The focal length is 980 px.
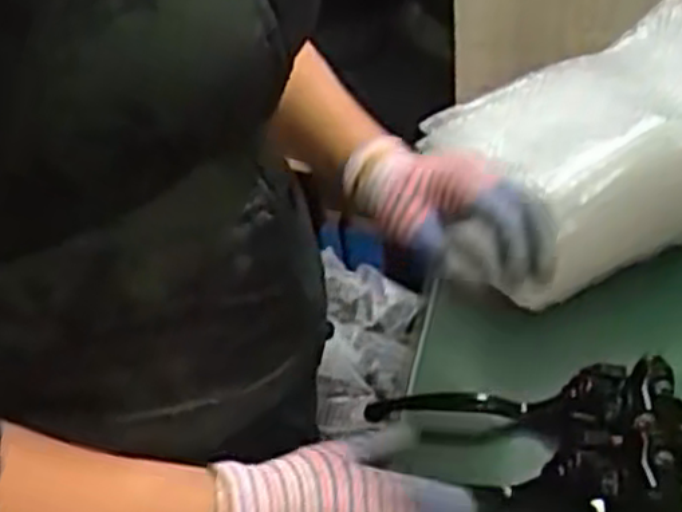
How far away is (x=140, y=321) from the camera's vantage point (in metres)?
0.503

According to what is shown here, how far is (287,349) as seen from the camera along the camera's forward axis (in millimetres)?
583

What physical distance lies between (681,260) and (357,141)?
37.0cm

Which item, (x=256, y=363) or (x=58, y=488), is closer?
(x=58, y=488)

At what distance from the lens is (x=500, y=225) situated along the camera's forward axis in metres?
0.634

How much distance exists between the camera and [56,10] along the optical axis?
399mm

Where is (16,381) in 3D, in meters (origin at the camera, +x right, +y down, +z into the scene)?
(-0.160, 0.062, 0.490)

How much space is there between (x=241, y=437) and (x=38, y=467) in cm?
13.6

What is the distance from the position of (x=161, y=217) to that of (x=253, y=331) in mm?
88

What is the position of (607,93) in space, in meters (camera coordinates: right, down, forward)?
(0.251, -0.153, 0.917)

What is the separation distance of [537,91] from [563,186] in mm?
172

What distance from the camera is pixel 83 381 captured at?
1.641 ft

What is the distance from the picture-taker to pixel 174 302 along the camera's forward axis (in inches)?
20.22

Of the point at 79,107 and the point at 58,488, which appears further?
the point at 58,488

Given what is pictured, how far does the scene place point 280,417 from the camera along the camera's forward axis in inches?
22.98

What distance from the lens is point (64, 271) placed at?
48.2cm

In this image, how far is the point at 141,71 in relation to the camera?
42.0 centimetres

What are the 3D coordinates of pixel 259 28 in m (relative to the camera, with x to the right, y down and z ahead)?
(-0.038, -0.105, 0.459)

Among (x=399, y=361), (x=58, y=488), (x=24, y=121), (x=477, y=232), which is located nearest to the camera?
(x=24, y=121)

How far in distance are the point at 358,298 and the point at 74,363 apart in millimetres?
868

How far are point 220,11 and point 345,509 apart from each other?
0.263 m

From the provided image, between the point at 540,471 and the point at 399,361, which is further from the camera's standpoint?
the point at 399,361

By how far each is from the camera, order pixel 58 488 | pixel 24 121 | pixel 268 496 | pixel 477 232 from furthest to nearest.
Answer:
pixel 477 232 > pixel 268 496 > pixel 58 488 > pixel 24 121
